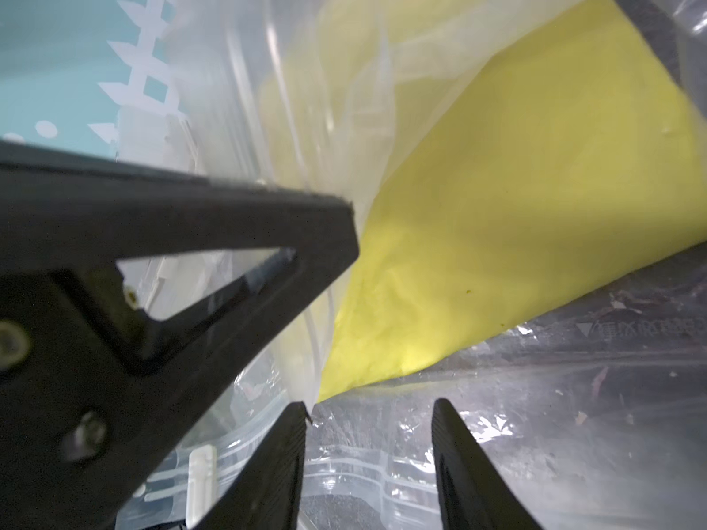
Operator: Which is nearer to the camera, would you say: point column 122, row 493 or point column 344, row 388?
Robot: point column 122, row 493
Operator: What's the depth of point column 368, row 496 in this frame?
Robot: 22.0 centimeters
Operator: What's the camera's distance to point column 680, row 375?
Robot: 12.0 centimeters
